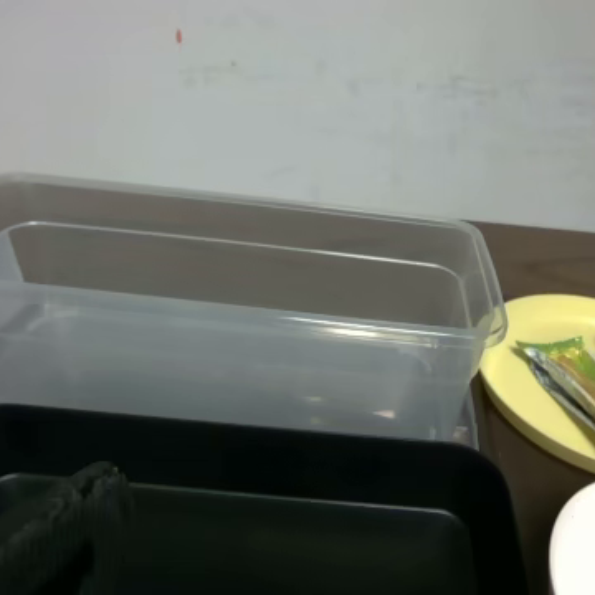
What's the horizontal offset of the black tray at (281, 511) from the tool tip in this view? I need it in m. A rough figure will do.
0.04 left

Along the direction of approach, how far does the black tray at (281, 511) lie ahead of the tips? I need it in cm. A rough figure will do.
13

